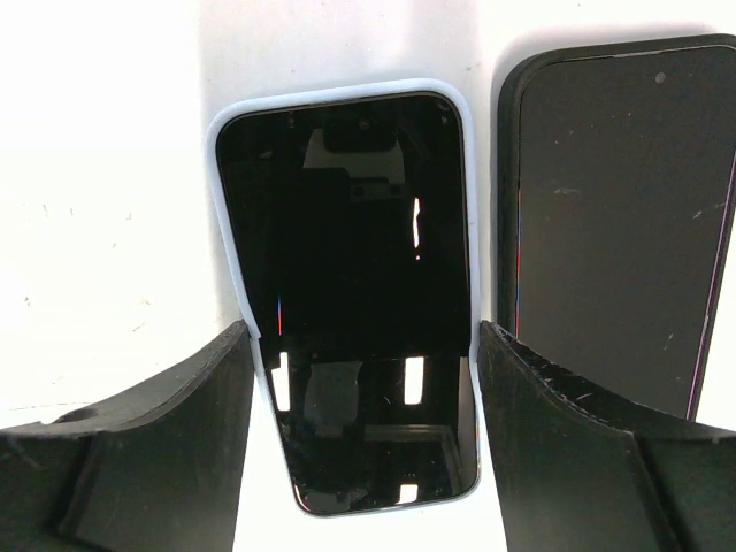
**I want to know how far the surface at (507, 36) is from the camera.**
The surface at (507, 36) sits about 13.2 cm away.

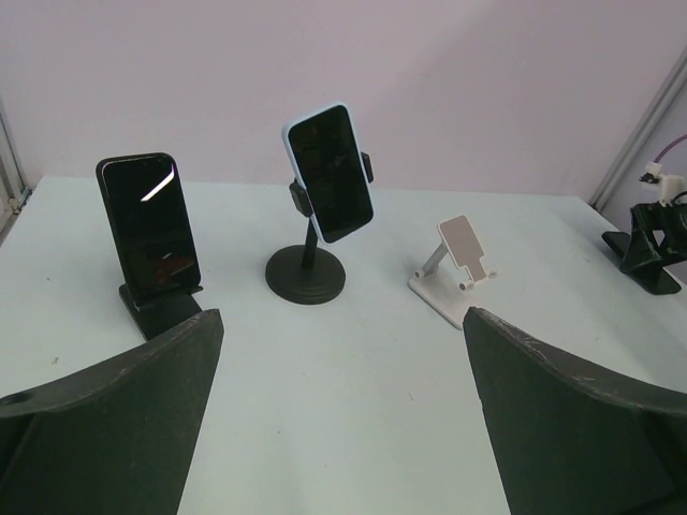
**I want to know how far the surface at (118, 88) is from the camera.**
The surface at (118, 88) sits about 61.0 cm away.

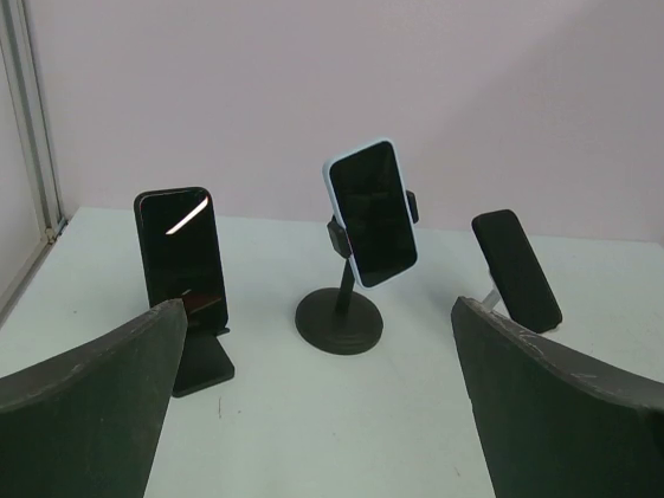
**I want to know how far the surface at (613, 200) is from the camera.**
The surface at (613, 200) sits about 87.1 cm away.

